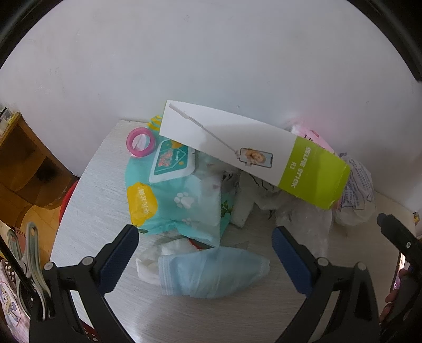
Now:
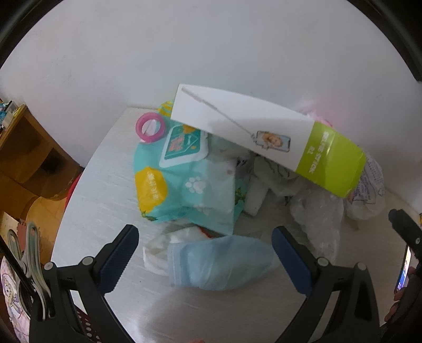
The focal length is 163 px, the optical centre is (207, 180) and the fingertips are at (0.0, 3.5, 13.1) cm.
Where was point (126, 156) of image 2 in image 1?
[118, 170]
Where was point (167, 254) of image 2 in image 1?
[158, 265]
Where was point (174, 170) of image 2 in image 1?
[163, 186]
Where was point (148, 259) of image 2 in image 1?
[141, 270]
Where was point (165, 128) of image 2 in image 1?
[154, 143]
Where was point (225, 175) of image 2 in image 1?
[211, 190]
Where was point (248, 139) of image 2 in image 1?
[231, 155]
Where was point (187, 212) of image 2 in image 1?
[177, 225]
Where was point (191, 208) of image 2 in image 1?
[179, 221]
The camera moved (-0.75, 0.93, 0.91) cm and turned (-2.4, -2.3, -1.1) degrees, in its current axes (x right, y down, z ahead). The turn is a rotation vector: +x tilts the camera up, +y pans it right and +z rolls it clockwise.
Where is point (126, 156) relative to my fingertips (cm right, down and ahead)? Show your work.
In image 1: (118, 170)
Lens distortion: too large to triangulate
Estimated depth ≈ 24.0 cm
Right of the camera ≈ -13.2 cm
Down from the camera ≈ -4.0 cm
Offset = (right, down, depth) − fingertips = (-13.2, -4.0, 24.0) − (0.0, 3.5, 13.1) = (-13.2, -7.5, 10.9) cm
If I closed now, would that point be between the fingertips? no
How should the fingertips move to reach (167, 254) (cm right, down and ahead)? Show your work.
In image 1: (158, 265)
Lens distortion: too large to triangulate
Estimated depth ≈ 14.7 cm
Right of the camera ≈ -3.9 cm
Down from the camera ≈ 7.3 cm
Offset = (right, down, depth) − fingertips = (-3.9, 7.3, 14.7) − (0.0, 3.5, 13.1) = (-3.9, 3.8, 1.6) cm
If I closed now, would that point be between the fingertips? no
